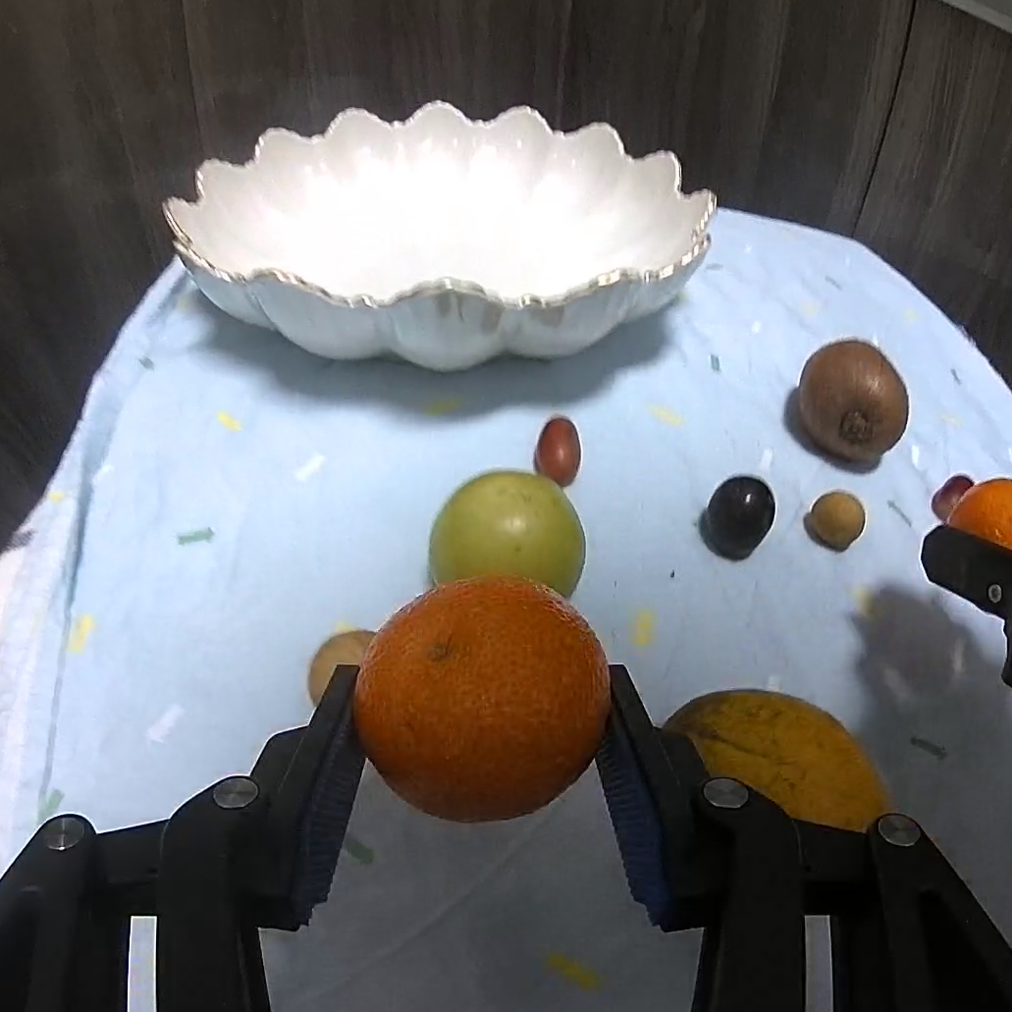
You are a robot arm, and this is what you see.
Prompt: What depth does the camera see the green apple at? Reply in plain English.
Response: The green apple lies at roughly 166 millimetres from the camera.

Prompt: How wide is the big orange near (482, 699), for grasping purposes? Reply in plain English.
Response: The physical width of the big orange near (482, 699) comes out to 43 millimetres.

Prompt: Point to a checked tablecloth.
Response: I can't see the checked tablecloth here.

Prompt: Does the photo show a yellow mango?
Response: Yes

Prompt: Locate a light blue tablecloth with one point.
Response: (251, 546)

